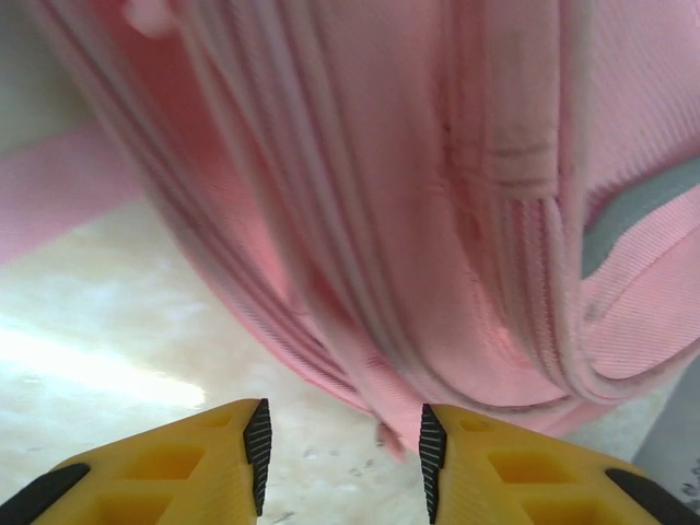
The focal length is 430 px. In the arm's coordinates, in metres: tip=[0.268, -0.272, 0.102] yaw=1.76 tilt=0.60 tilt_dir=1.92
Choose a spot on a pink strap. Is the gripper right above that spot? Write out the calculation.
Pink strap: pixel (66, 186)
Where the gripper would land: (215, 286)
Gap right in the image ~ -0.041 m
Gap up in the image ~ 0.041 m
Image right, in the arm's axes = (cos(yaw), sin(yaw)) = (cos(1.76), sin(1.76)) = (-0.188, 0.982)
Image up, in the arm's axes = (-sin(yaw), cos(yaw)) = (-0.982, -0.188)
Move = gap right * image right + gap up * image up = -0.041 * (-0.188, 0.982) + 0.041 * (-0.982, -0.188) = (-0.033, -0.048) m
Target = tip + move = (0.268, -0.272) + (-0.033, -0.048) = (0.235, -0.320) m
Length of the move = sqrt((-0.033)**2 + (-0.048)**2) = 0.058 m
Lined up (within 0.02 m)? 0.058 >= 0.02, so no
